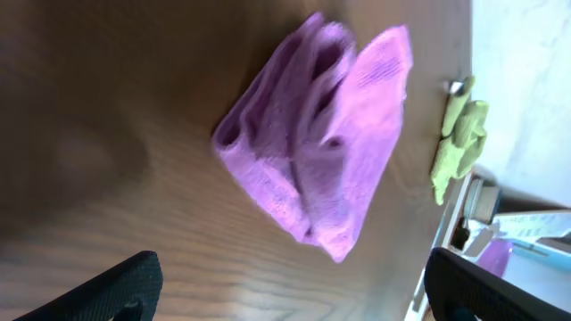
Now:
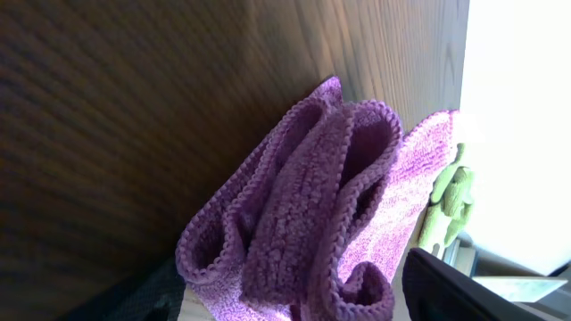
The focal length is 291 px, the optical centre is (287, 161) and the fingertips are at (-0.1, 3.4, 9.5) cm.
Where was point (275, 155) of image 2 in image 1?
[269, 73]
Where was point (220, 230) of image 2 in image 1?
[236, 123]
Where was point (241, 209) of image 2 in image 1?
[251, 112]
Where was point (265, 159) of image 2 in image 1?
[262, 76]
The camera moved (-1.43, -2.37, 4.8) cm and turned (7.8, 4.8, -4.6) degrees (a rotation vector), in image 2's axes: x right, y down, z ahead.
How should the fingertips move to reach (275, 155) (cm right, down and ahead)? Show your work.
Same point in image 1: (269, 73)
Lens distortion: small
Corrected for the turn = (269, 73) rotated by (-7.8, -4.8, 4.6) degrees = (251, 112)
Parallax in y = 112 - 155 = -43 px
Pixels from centre = 112 - 161 = -49 px
Depth = (focal length * move down - pixels from centre * move ahead) / parallax = (291 * (-2.37) - (-49) * 4.8) / (-43) = (-689.67 - (-235.2)) / (-43) = -454.47 / (-43) = 10.6 cm
Right of the camera = (x - centre x) * depth / focal length = (275 - 287) * 10.6 / 291 = -0.4 cm
Down from the camera = (y - centre y) * depth / focal length = (155 - 161) * 10.6 / 291 = -0.2 cm
From the fingertips = (right, down, depth) - fingertips = (-0.4, -0.2, 10.6) - (-0.1, 3.4, 9.5) = (-0.3, -3.6, 1.1) cm
Between the fingers? no
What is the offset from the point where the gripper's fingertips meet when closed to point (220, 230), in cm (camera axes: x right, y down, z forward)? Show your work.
Same point in image 1: (236, 123)
Lens distortion: small
Corrected for the turn = (236, 123) rotated by (-7.8, -4.8, 4.6) degrees = (213, 158)
Parallax in y = 158 - 230 = -72 px
Pixels from centre = 158 - 161 = -3 px
Depth = (focal length * move down - pixels from centre * move ahead) / parallax = (291 * (-2.37) - (-3) * 4.8) / (-72) = (-689.67 - (-14.4)) / (-72) = -675.27 / (-72) = 9.4 cm
Right of the camera = (x - centre x) * depth / focal length = (220 - 287) * 9.4 / 291 = -2.2 cm
Down from the camera = (y - centre y) * depth / focal length = (230 - 161) * 9.4 / 291 = 2.2 cm
From the fingertips = (right, down, depth) - fingertips = (-2.2, 2.2, 9.4) - (-0.1, 3.4, 9.5) = (-2.1, -1.2, -0.1) cm
Between the fingers? maybe
